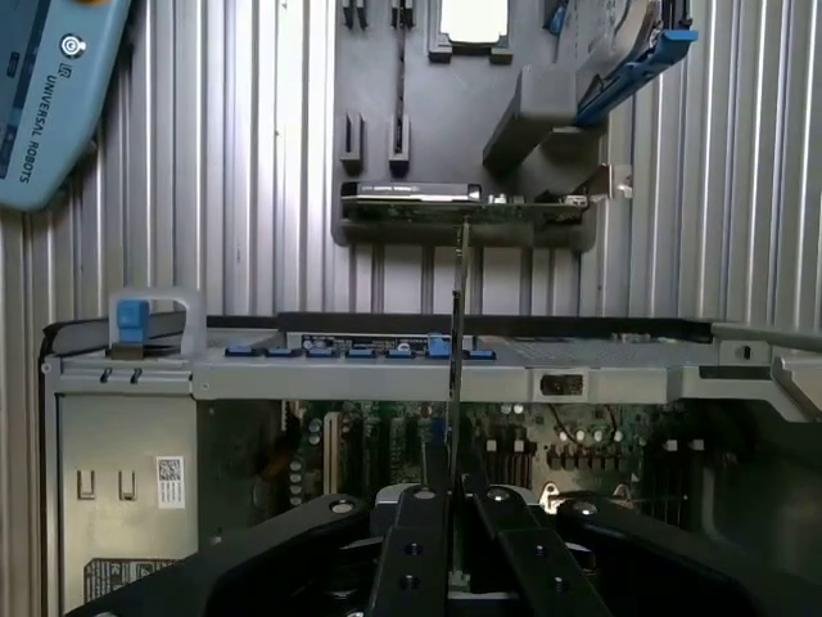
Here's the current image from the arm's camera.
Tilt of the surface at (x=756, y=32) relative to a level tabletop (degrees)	0 degrees
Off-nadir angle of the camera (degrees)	2 degrees
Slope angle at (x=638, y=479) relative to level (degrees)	4 degrees
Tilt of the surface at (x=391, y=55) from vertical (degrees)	89 degrees
